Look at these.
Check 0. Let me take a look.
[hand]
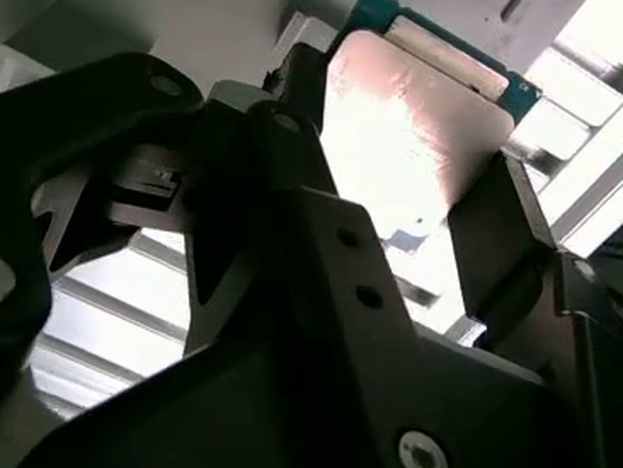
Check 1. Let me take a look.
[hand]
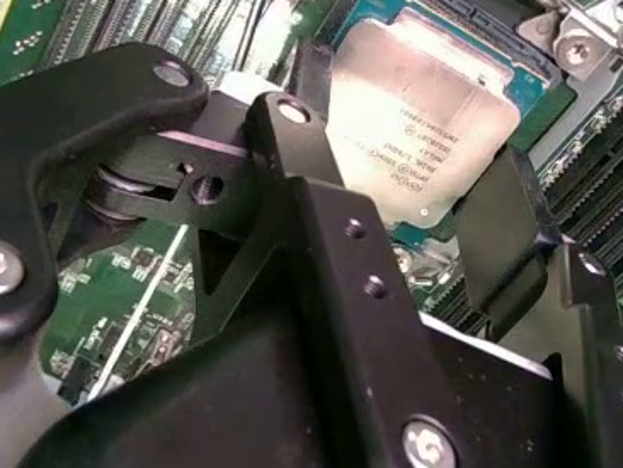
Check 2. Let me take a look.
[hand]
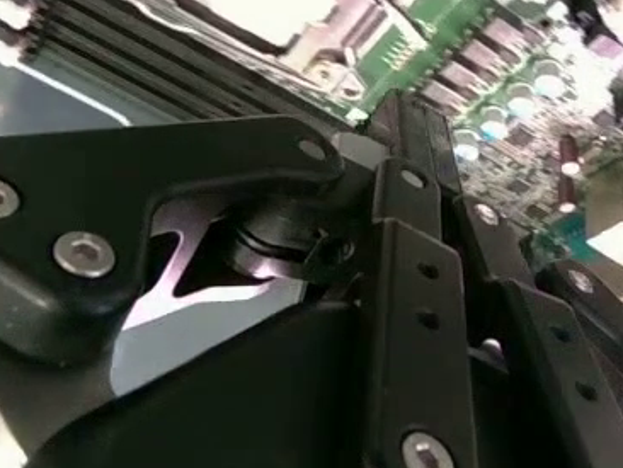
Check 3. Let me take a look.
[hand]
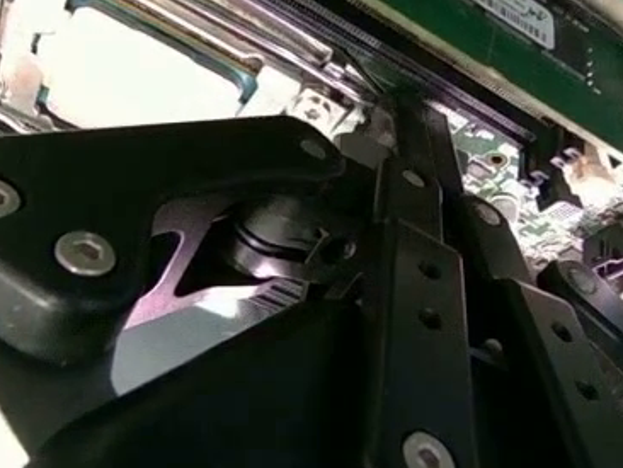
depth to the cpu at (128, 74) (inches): 6.0
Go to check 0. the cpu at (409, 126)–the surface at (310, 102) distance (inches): 1.1
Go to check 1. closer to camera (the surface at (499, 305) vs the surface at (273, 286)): surface at (273, 286)
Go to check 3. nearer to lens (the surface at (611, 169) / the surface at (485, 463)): surface at (485, 463)
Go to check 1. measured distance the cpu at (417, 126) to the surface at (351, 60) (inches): 0.9
